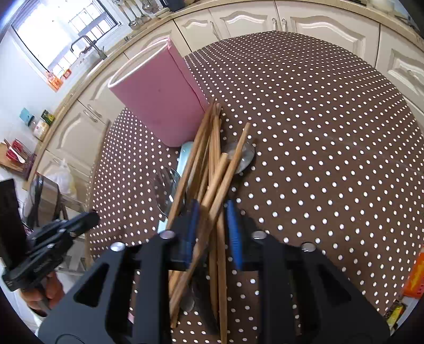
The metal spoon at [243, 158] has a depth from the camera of 14.9 centimeters.
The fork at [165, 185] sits 16.8 centimeters from the camera.
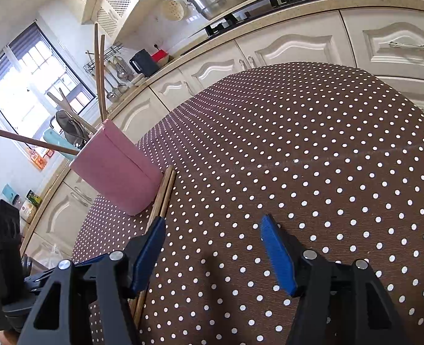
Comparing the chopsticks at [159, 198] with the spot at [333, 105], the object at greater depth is the chopsticks at [159, 198].
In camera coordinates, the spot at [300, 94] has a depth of 20.4 centimeters.
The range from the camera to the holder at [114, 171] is 19.9 centimeters.
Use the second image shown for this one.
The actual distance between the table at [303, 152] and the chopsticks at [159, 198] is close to 16.0 centimeters.
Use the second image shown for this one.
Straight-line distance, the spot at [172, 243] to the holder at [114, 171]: 10.8 centimeters.
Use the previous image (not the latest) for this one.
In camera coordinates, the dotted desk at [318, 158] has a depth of 12.4 centimeters.
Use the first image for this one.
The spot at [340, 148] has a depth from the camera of 11.8 centimeters.
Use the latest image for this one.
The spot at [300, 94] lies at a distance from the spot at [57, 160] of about 181.3 centimeters.
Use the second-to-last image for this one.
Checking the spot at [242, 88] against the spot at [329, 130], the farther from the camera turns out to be the spot at [242, 88].
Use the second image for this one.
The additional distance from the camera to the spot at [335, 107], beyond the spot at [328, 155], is 2.6 centimeters.
